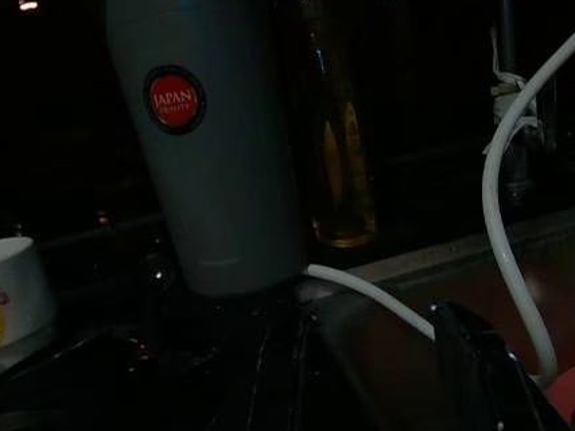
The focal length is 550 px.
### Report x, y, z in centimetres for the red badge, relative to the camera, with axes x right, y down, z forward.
(-11.2, -11.4, 38.6)

